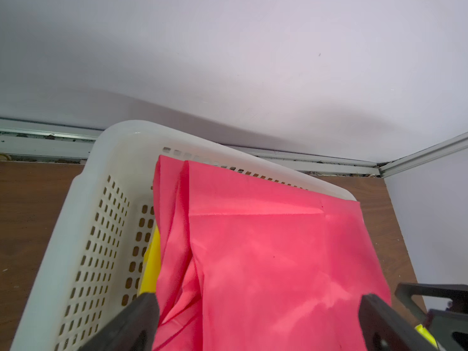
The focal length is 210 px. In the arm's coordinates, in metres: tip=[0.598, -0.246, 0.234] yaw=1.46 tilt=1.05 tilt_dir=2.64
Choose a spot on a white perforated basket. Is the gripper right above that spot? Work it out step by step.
White perforated basket: at (87, 277)
Spot straight below the gripper: (200, 291)
Error right in the image ≈ -0.072 m
Error up in the image ≈ 0.009 m
Image right, in the arm's axes = (cos(yaw), sin(yaw)) = (cos(1.46), sin(1.46)) = (0.111, 0.994)
Image up, in the arm's axes = (-sin(yaw), cos(yaw)) = (-0.994, 0.111)
Move = error right * image right + error up * image up = -0.072 * (0.111, 0.994) + 0.009 * (-0.994, 0.111) = (-0.017, -0.071) m
New position = tip + move = (0.598, -0.246) + (-0.017, -0.071) = (0.581, -0.317) m
Distance to move = sqrt((-0.017)^2 + (-0.071)^2) = 0.073 m
Lined up (within 0.02 m)? 0.073 >= 0.02, so no
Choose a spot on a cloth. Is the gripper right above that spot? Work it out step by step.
Cloth: at (271, 266)
Spot straight below the gripper: (200, 291)
Error right in the image ≈ 0.064 m
Error up in the image ≈ 0.018 m
Image right, in the arm's axes = (cos(yaw), sin(yaw)) = (cos(1.46), sin(1.46)) = (0.111, 0.994)
Image up, in the arm's axes = (-sin(yaw), cos(yaw)) = (-0.994, 0.111)
Move = error right * image right + error up * image up = 0.064 * (0.111, 0.994) + 0.018 * (-0.994, 0.111) = (-0.011, 0.066) m
New position = tip + move = (0.598, -0.246) + (-0.011, 0.066) = (0.587, -0.180) m
Distance to move = sqrt((-0.011)^2 + 0.066^2) = 0.067 m
Lined up (within 0.02 m)? 0.067 >= 0.02, so no
